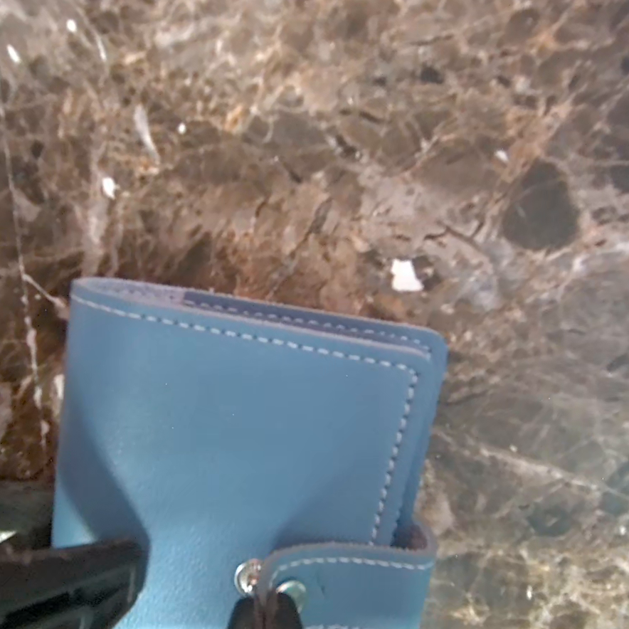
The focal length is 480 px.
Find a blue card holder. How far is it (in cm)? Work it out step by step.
Position in the image: (247, 415)
Edges: (54, 516), (432, 537)
Size in pixels = √((432 − 54)² + (537 − 516)²) = 379 px
Actual size ≈ 8.1 cm
Distance from the camera = focal length × actual size / size in pixels = 480 × 8.1 / 379 = 10.3 cm
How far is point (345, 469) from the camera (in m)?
0.096
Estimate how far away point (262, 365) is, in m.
0.092
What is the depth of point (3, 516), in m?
0.101
